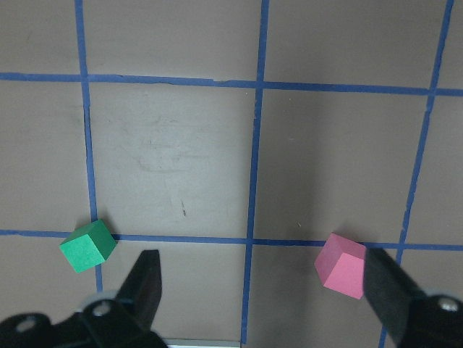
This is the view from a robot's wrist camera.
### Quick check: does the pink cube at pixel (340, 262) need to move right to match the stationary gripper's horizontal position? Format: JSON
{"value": false}

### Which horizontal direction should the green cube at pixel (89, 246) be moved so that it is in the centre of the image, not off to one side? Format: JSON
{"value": "right"}

